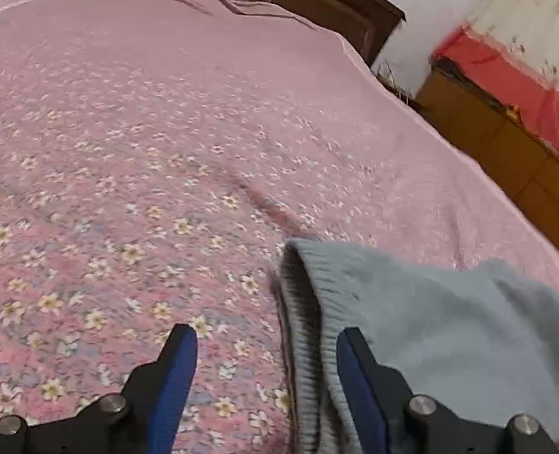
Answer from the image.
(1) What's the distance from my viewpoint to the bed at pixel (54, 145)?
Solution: 209 mm
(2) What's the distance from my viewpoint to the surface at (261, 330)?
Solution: 174 mm
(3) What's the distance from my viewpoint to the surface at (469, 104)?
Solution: 1847 mm
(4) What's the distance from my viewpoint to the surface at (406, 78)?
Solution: 2130 mm
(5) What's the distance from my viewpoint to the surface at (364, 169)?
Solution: 413 mm
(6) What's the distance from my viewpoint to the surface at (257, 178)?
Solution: 287 mm
